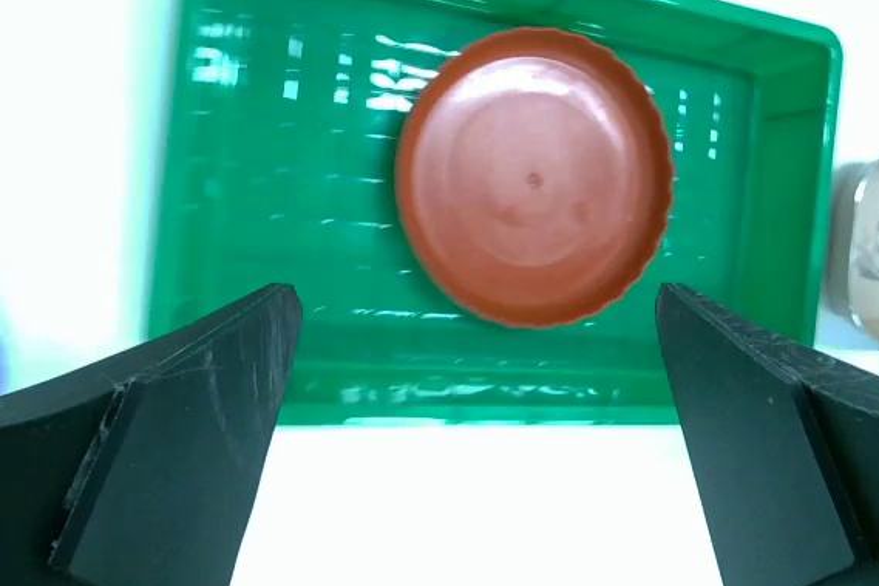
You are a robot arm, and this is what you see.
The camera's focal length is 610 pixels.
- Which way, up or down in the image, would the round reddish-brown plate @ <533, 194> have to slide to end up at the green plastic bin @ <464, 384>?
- down
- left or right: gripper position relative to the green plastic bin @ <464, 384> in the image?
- right
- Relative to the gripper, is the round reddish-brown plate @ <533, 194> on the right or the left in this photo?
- right
